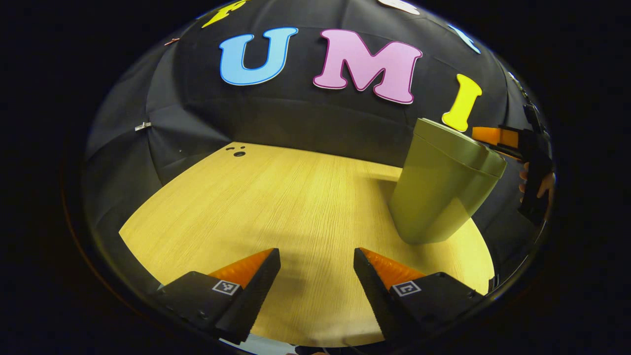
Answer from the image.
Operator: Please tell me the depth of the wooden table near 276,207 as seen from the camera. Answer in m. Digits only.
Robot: 0.399
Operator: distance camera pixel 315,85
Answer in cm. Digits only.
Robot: 45.2
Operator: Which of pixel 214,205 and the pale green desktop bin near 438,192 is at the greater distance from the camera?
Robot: pixel 214,205
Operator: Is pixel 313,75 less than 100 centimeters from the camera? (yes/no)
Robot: yes
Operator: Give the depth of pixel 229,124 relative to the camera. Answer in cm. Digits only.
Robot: 60.3
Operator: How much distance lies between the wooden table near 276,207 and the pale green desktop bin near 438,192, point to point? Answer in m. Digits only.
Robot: 0.369
